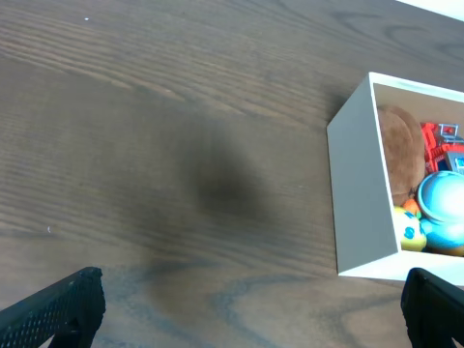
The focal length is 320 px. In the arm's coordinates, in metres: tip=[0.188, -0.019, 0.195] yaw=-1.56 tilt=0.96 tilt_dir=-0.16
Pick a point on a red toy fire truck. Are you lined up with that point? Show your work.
Red toy fire truck: at (449, 156)
Where the gripper would land, going straight down: (191, 320)
Offset right in the picture ≈ 0.254 m
Offset up in the picture ≈ 0.161 m
Picture right, in the arm's axes = (cos(yaw), sin(yaw)) = (cos(-1.56), sin(-1.56)) = (0.011, -1.000)
Picture up, in the arm's axes = (-sin(yaw), cos(yaw)) = (1.000, 0.011)
Move = offset right × picture right + offset up × picture up = 0.254 × (0.011, -1.000) + 0.161 × (1.000, 0.011) = (0.164, -0.252) m
New position = tip + move = (0.188, -0.019) + (0.164, -0.252) = (0.352, -0.271) m
Distance to move = √(0.164² + (-0.252)²) = 0.301 m
Lined up (within 0.02 m)? 0.301 ≥ 0.02, so no
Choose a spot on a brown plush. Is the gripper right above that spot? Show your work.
Brown plush: at (399, 126)
Where the gripper would land, going straight down: (191, 320)
Offset right in the picture ≈ 0.180 m
Offset up in the picture ≈ 0.174 m
Picture right, in the arm's axes = (cos(yaw), sin(yaw)) = (cos(-1.56), sin(-1.56)) = (0.011, -1.000)
Picture up, in the arm's axes = (-sin(yaw), cos(yaw)) = (1.000, 0.011)
Move = offset right × picture right + offset up × picture up = 0.180 × (0.011, -1.000) + 0.174 × (1.000, 0.011) = (0.176, -0.178) m
New position = tip + move = (0.188, -0.019) + (0.176, -0.178) = (0.364, -0.197) m
Distance to move = √(0.176² + (-0.178)²) = 0.250 m
Lined up (within 0.02 m)? 0.250 ≥ 0.02, so no
